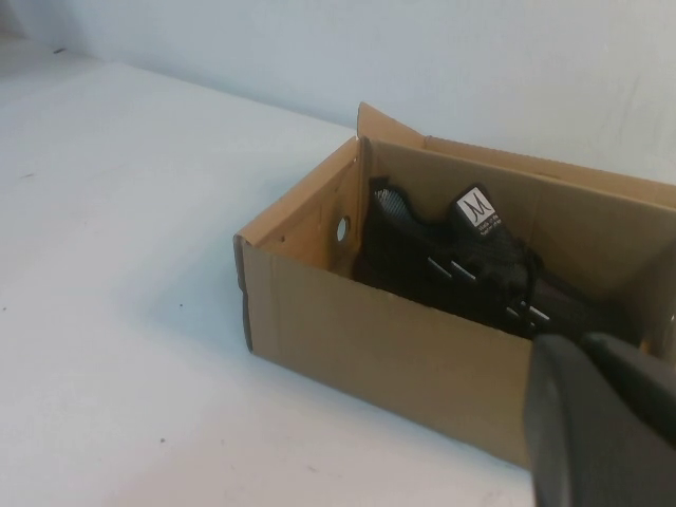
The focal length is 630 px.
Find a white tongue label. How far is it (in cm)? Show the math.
Position in the image: (477, 208)
Edge pixels: (465, 193), (491, 227)
Size in pixels = sqrt((491 - 465)**2 + (227 - 193)**2) = 43 px
Actual size ~ 3.7 cm
Distance = focal length * actual size / size in pixels = 630 * 3.7 / 43 = 54.2 cm
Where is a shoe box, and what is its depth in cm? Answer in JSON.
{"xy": [449, 372], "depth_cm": 44.9}
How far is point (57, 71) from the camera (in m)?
1.142
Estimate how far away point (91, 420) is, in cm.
50.7
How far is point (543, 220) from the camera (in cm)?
57.5
